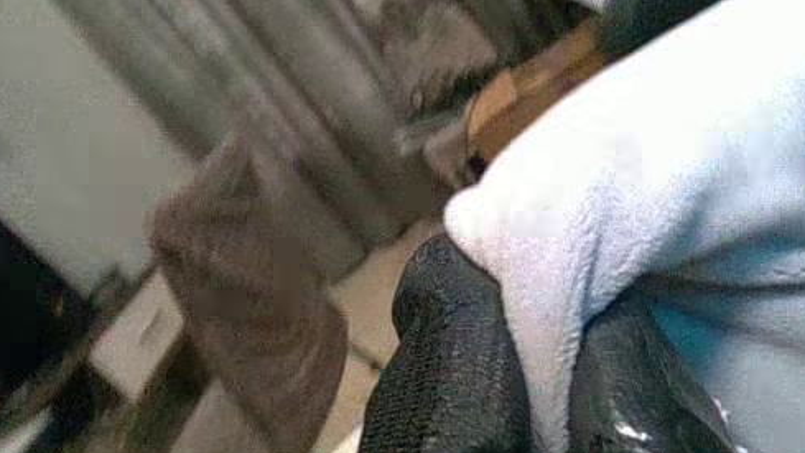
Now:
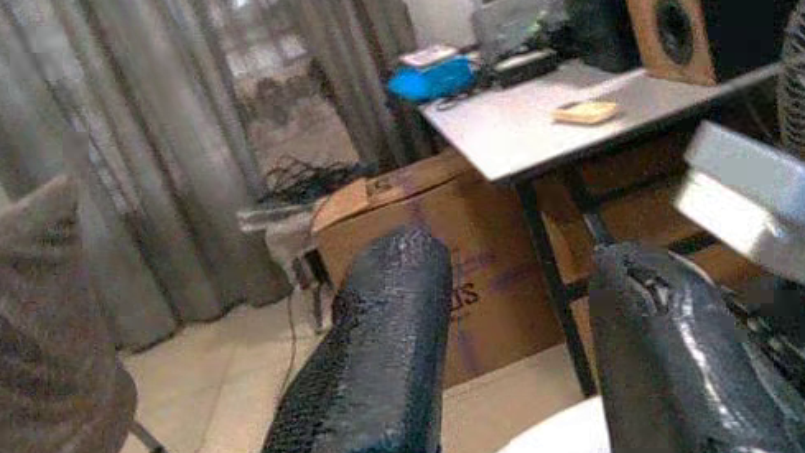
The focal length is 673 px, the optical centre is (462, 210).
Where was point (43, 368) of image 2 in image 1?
[263, 308]
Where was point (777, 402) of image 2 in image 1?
on the gripper
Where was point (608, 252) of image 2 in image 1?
on the gripper
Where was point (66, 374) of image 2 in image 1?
[284, 310]
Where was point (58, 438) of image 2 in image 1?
[292, 365]
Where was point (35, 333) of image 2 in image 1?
[248, 279]
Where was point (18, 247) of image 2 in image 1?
[213, 207]
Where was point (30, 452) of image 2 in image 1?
[272, 381]
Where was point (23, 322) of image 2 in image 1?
[235, 270]
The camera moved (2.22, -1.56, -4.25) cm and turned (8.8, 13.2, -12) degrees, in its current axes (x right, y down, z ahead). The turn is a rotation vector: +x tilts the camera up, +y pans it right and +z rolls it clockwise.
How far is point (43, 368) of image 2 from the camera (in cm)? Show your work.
Match in image 1: (263, 308)
Lens distortion: small
Without the rotation = (263, 308) rotated by (-8.8, -13.2, 12) degrees = (38, 365)
Parallax in x = 38 - 43 = -5 px, too small to triangulate
Estimated depth ≈ 100.5 cm
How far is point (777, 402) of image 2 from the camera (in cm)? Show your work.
Match in image 1: it moves with the camera, so can't triangulate
Estimated depth ≈ 6.2 cm
